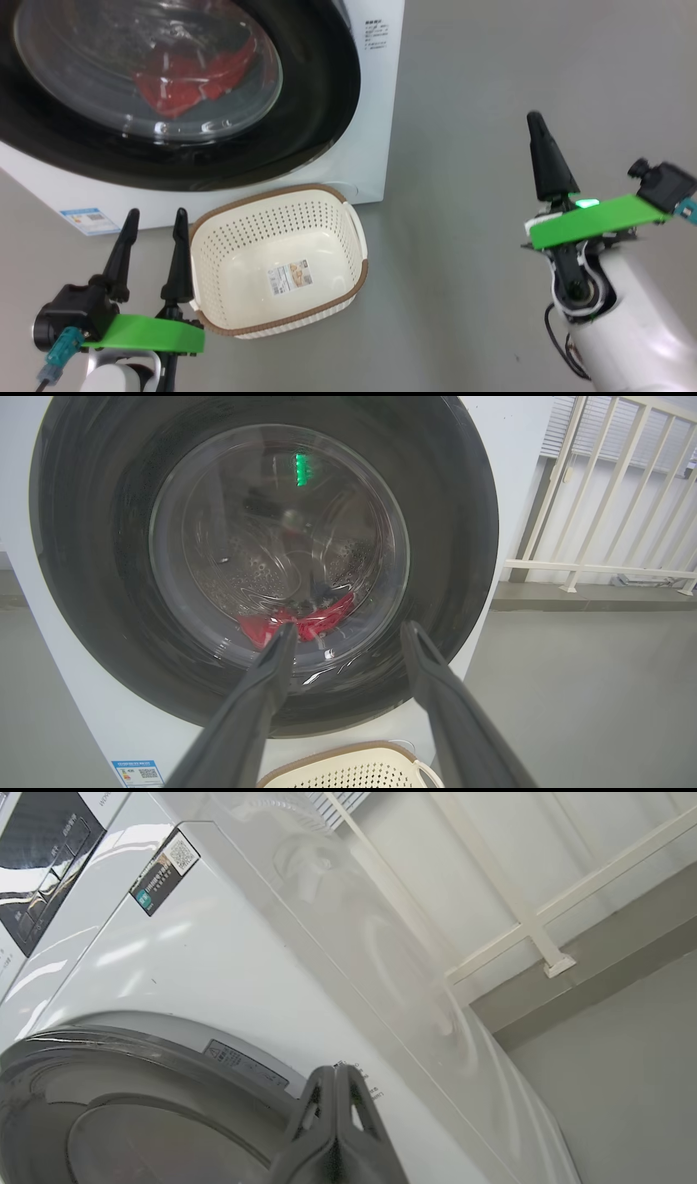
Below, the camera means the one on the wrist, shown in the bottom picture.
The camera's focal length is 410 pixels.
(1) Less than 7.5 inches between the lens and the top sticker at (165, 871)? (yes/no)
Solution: No.
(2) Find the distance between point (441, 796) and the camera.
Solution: That's 44.4 inches.
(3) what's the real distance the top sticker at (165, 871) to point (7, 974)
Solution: About 8.5 inches, straight-line.
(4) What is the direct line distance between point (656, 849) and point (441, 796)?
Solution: 21.5 inches or so.
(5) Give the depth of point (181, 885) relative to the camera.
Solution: Close to 12.1 inches.
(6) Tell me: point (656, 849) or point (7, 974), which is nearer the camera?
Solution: Point (7, 974), it seems.
